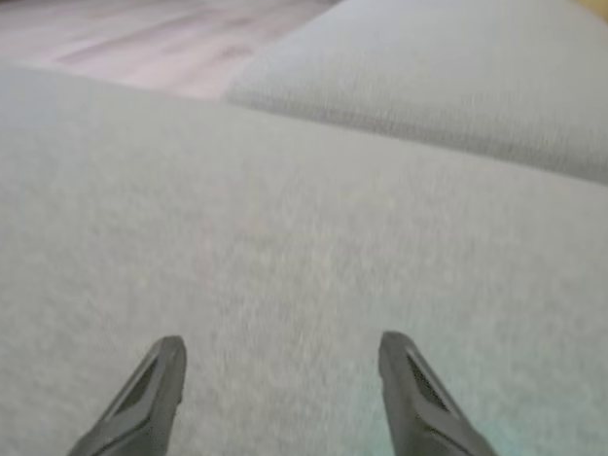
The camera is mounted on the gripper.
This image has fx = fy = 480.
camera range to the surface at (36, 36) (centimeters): 190
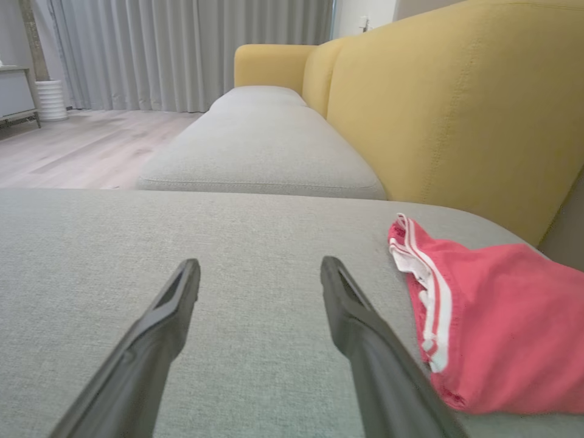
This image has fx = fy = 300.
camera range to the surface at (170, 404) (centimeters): 16
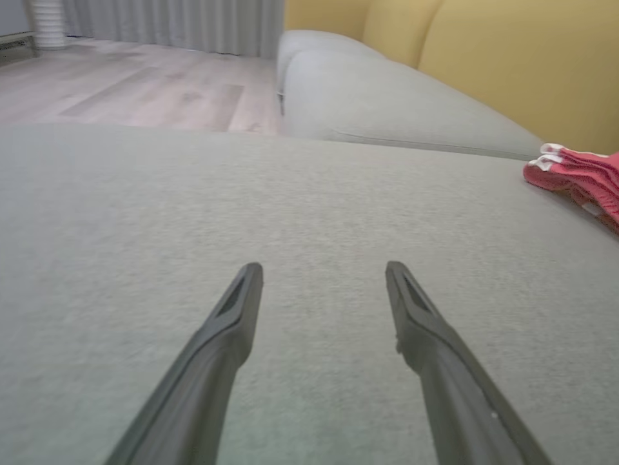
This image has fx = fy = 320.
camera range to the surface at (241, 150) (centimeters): 33
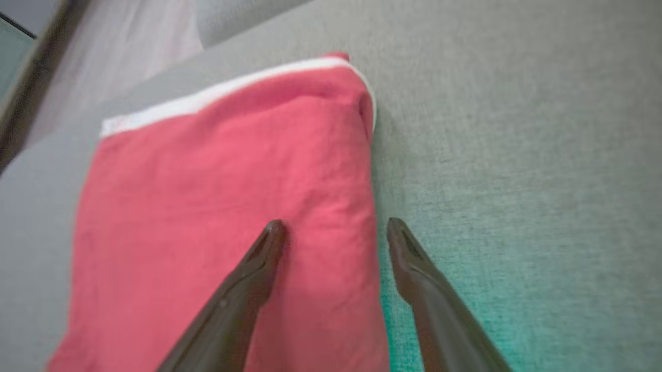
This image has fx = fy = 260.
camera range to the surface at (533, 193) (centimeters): 11
